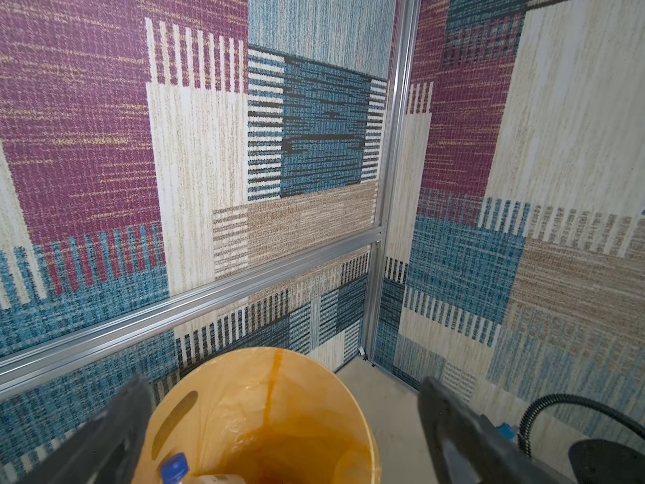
pixel (252, 377) z distance from camera ... 0.43 m
pixel (331, 266) z distance from camera ... 0.68 m
pixel (65, 295) z distance from camera ... 0.28 m
pixel (57, 101) z distance from camera ... 0.23 m
pixel (195, 452) z distance from camera ... 0.39 m
pixel (461, 318) z distance from camera ... 0.70 m
straight-line distance pixel (252, 377) to pixel (461, 318) ... 0.52 m
pixel (65, 295) distance from pixel (501, 356) ... 0.81 m
